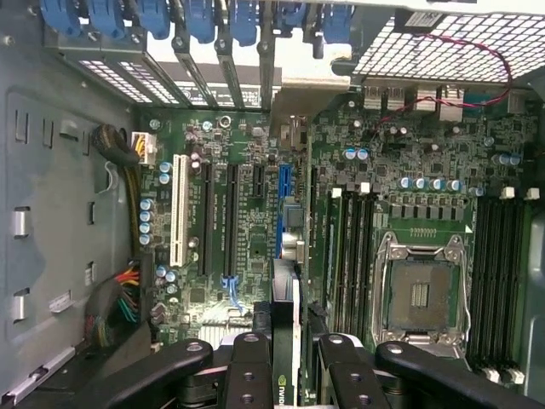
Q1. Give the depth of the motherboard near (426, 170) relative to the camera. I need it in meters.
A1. 0.272 meters

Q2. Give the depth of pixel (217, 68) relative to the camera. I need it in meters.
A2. 0.180 meters

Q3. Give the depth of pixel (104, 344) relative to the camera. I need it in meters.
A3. 0.204 meters

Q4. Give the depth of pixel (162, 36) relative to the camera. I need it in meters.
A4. 0.152 meters

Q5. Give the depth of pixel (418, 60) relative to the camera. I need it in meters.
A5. 0.201 meters

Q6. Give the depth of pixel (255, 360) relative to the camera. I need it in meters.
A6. 0.092 meters

